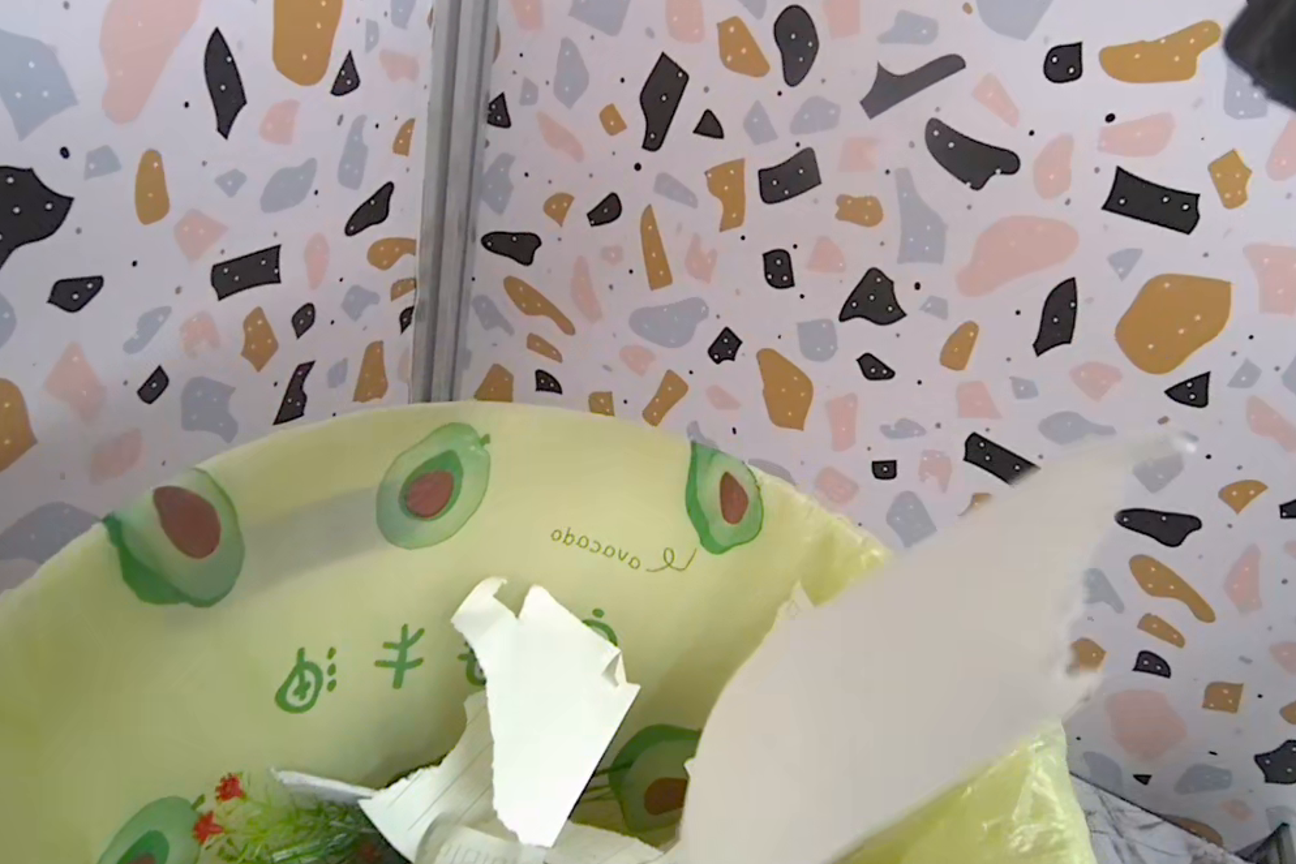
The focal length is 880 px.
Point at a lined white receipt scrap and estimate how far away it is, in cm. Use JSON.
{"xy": [563, 692], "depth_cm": 30.5}
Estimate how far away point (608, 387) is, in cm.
67.8
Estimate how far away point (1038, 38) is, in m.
0.490
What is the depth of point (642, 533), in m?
0.312
